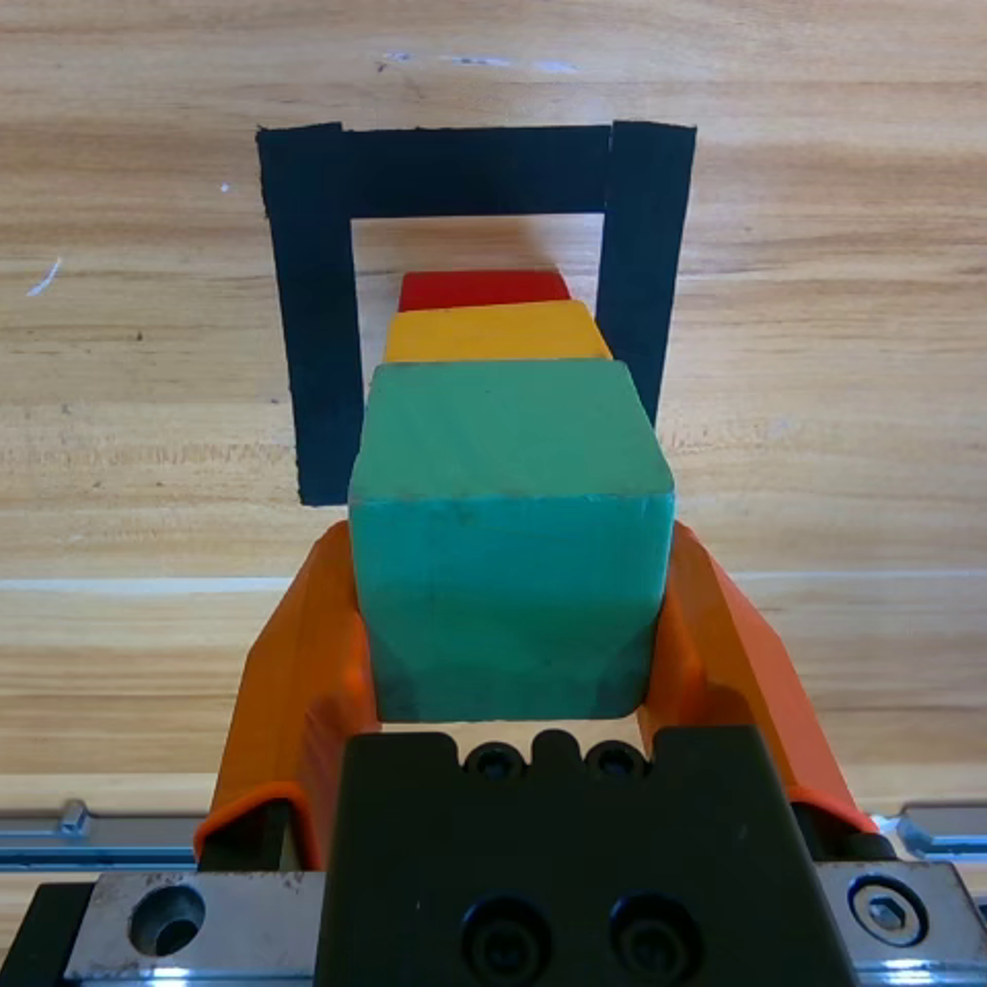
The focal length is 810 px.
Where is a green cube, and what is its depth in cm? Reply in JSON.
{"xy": [508, 498], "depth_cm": 9.8}
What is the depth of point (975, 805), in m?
0.317
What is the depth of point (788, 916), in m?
0.062
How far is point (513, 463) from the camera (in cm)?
10.4
